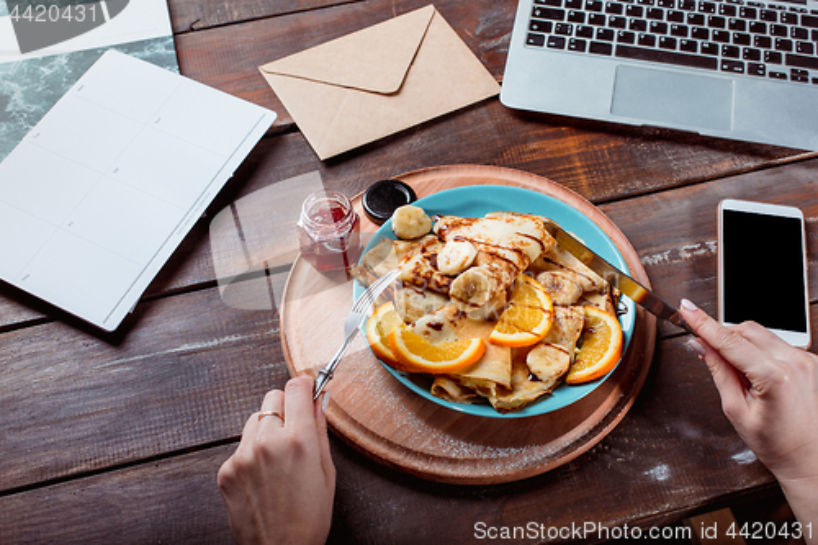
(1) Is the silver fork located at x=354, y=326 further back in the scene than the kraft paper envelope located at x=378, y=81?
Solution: no
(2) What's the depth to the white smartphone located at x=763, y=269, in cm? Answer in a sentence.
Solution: Measured from the camera, the white smartphone located at x=763, y=269 is 53.6 centimetres away.
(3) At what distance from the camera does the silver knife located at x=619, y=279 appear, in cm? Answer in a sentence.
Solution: The range from the camera to the silver knife located at x=619, y=279 is 48.2 centimetres.
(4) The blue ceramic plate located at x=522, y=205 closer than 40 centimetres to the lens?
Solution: no
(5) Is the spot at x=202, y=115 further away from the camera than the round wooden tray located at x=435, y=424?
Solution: yes
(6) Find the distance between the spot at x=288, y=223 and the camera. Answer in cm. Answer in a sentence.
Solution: The spot at x=288, y=223 appears at a camera distance of 56.2 centimetres.
